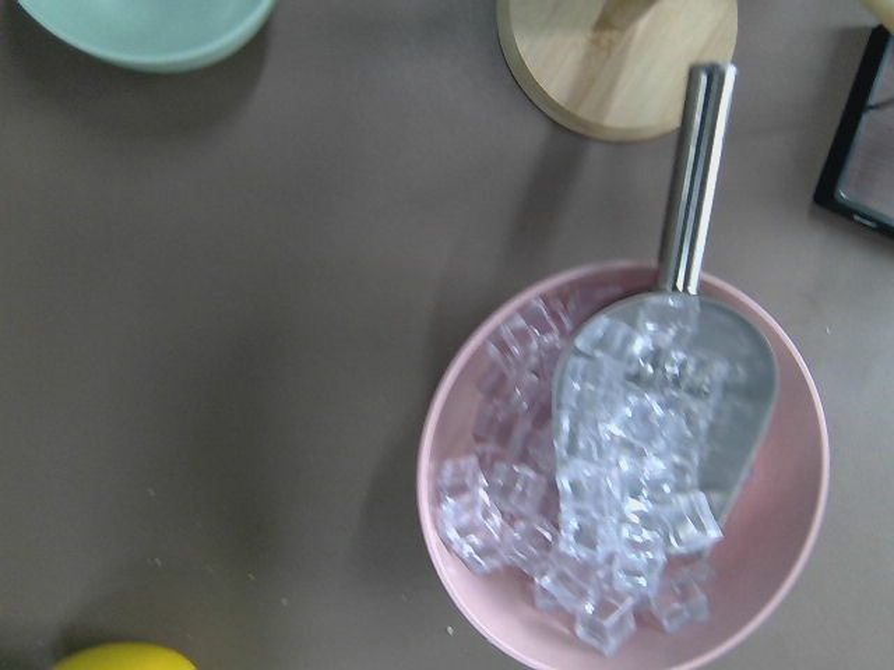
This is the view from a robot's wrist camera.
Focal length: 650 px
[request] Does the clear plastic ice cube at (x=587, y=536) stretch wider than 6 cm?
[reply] No.
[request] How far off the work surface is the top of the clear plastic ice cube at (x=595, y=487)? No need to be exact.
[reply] It reaches 9 cm.
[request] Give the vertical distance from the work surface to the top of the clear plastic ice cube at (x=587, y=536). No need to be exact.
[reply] Its top is 9 cm up.
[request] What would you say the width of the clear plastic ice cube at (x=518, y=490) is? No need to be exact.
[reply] roughly 3 cm
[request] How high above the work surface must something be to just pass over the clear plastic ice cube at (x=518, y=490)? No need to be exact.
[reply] Its top is 6 cm up.
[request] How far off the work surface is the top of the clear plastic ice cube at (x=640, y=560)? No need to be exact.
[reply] It reaches 9 cm.
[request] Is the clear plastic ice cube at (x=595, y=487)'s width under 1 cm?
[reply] No.
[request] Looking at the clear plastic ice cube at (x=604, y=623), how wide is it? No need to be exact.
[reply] I'd put it at 3 cm.
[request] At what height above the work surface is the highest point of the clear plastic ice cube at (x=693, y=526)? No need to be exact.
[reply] Its top is 10 cm up.
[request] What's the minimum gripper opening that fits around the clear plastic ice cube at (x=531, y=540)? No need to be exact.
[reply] Close to 2 cm.
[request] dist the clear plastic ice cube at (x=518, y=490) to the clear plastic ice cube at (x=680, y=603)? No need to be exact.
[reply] It's about 10 cm.
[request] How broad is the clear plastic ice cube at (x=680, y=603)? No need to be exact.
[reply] I'd say 3 cm.
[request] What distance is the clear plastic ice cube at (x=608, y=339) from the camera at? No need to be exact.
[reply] Somewhere near 30 cm.
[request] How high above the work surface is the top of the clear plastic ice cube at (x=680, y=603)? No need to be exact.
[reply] It reaches 8 cm.
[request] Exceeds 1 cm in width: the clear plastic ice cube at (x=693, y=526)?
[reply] Yes.
